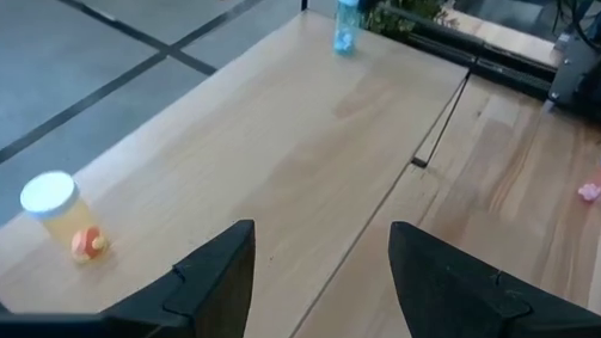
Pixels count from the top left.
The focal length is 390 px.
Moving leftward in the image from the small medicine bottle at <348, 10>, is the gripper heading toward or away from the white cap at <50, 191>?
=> Toward
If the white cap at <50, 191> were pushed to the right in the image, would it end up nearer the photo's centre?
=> Yes
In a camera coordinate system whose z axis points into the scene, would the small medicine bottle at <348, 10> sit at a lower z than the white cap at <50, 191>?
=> No
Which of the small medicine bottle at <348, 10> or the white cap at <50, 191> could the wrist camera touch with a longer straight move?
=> The small medicine bottle
